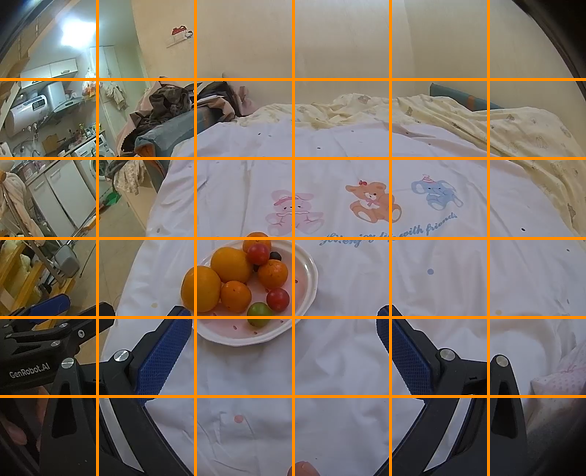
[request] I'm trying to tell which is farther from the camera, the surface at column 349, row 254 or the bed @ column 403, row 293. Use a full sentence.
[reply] Of the surface at column 349, row 254 and the bed @ column 403, row 293, the more distant from the viewpoint is the surface at column 349, row 254.
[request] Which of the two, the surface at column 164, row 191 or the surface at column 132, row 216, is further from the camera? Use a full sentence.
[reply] Looking at the surface at column 164, row 191 and the surface at column 132, row 216, the one further back is the surface at column 132, row 216.
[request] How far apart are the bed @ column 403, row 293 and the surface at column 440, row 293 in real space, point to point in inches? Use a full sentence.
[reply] The straight-line distance between the bed @ column 403, row 293 and the surface at column 440, row 293 is 2.3 inches.
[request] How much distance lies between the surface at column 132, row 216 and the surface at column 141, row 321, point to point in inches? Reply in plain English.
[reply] Straight-line distance, the surface at column 132, row 216 to the surface at column 141, row 321: 69.6 inches.
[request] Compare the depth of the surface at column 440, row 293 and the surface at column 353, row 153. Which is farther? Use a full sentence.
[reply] Depth comparison of the surface at column 440, row 293 and the surface at column 353, row 153: the farther is the surface at column 353, row 153.
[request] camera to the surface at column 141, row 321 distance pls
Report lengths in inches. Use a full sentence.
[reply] Relative to the camera, the surface at column 141, row 321 sits at a depth of 11.0 inches.
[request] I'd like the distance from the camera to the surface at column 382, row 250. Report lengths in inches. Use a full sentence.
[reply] The camera depth at the surface at column 382, row 250 is 13.2 inches.
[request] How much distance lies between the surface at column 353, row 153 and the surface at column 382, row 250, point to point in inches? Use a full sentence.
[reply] Going straight from the surface at column 353, row 153 to the surface at column 382, row 250 covers 14.6 inches.
